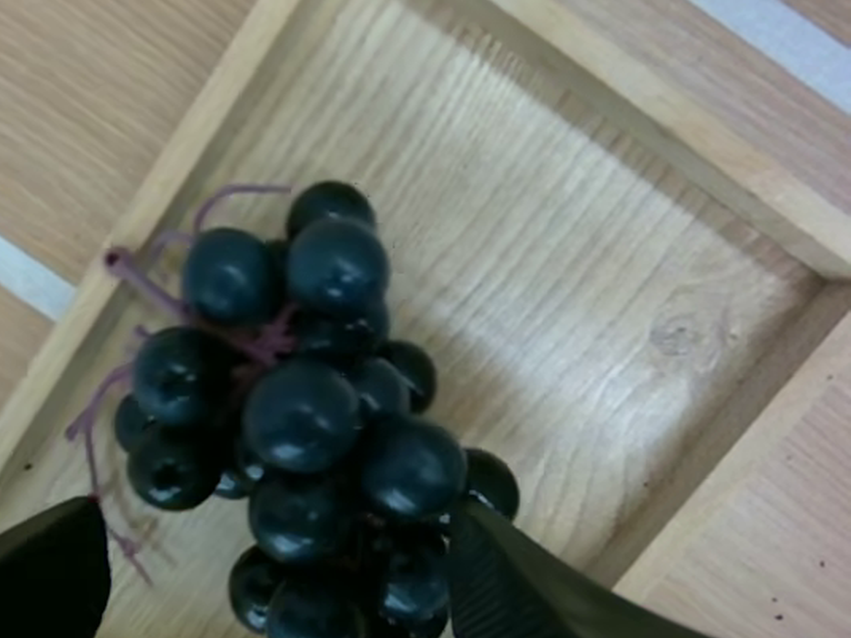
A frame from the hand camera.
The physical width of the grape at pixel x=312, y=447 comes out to 2 cm.
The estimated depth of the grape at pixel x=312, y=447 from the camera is 11 cm.
